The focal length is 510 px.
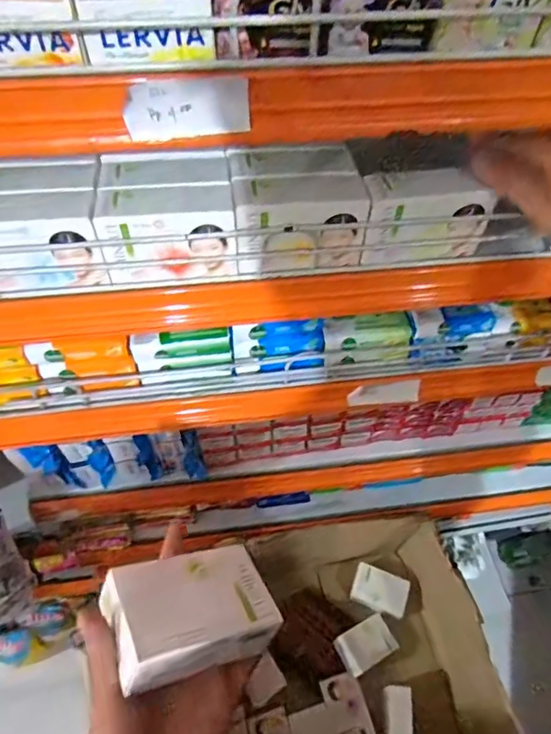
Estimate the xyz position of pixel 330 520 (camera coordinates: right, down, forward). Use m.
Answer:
(0.098, 0.272, 0.898)

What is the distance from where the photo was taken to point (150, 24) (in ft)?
0.80

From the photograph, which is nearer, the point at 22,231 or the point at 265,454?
the point at 22,231

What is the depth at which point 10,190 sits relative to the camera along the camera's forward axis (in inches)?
13.70

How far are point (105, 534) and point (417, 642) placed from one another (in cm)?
56.8

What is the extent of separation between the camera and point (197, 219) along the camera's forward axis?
0.34 meters

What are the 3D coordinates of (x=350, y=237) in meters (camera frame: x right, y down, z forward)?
(0.055, -0.095, 0.369)

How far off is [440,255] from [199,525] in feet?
2.07

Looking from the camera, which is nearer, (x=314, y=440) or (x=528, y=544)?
(x=314, y=440)

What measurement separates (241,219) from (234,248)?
23 millimetres

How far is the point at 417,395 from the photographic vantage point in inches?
21.33

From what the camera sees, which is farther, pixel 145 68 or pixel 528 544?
pixel 528 544

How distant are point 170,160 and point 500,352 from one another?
367 millimetres

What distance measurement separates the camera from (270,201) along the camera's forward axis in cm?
34.4

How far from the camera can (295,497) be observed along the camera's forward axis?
83.9 centimetres

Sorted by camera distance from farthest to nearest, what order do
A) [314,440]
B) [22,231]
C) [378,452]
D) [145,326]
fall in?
[378,452]
[314,440]
[145,326]
[22,231]

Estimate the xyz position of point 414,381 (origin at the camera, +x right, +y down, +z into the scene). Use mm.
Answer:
(145, 15, 529)

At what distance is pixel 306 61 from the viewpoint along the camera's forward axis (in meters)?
0.26

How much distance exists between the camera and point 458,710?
822 mm

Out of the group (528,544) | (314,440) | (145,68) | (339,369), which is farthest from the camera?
(528,544)

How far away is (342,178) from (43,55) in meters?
0.20

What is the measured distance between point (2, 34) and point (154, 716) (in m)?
0.38

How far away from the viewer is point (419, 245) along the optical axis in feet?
1.26
